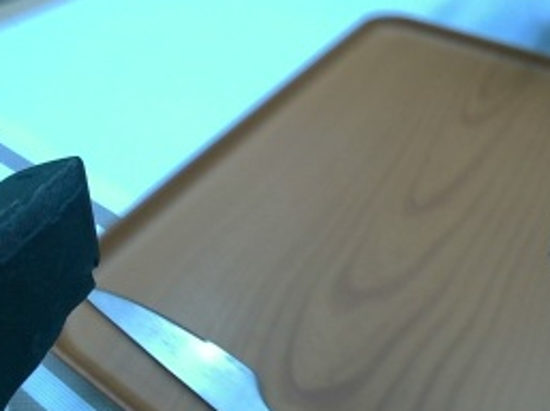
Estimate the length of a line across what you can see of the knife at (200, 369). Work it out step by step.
True size ≈ 2.1 cm
Edge pixels: (187, 386), (220, 347)
Size in pixels = √((220 − 187)² + (386 − 347)²) = 51 px
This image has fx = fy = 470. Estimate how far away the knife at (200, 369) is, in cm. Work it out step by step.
Distance from the camera = focal length × true size / size in pixels = 470 × 2.1 / 51 = 19.4 cm
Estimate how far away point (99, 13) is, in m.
0.444
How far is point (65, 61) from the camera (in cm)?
38.2
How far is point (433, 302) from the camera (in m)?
0.225
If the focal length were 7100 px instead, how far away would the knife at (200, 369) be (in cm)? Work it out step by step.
Distance from the camera = focal length × true size / size in pixels = 7100 × 2.1 / 51 = 292.4 cm
